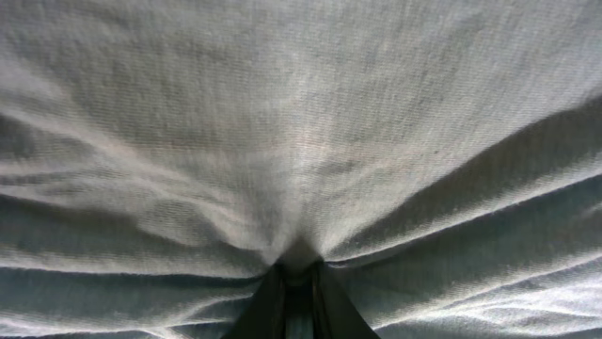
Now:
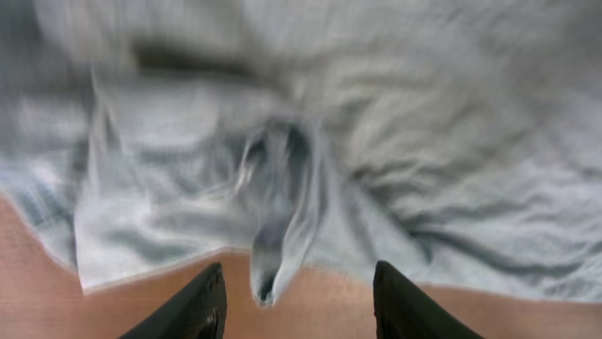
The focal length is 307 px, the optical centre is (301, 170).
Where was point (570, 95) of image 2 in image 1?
out of view
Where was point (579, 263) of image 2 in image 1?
out of view
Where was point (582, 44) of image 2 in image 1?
out of view
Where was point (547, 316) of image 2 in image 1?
out of view
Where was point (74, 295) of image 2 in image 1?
out of view
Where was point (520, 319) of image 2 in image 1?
out of view
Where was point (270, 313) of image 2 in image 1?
out of view
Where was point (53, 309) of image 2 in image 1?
out of view
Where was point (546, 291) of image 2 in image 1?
out of view
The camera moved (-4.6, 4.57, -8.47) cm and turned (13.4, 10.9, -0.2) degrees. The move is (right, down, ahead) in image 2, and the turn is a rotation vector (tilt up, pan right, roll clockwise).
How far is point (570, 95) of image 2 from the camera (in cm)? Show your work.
In image 1: out of view, so can't triangulate
Depth by eye ≈ 18.4 cm
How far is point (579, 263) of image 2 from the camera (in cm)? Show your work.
In image 1: out of view, so can't triangulate
Depth by eye ≈ 26.1 cm
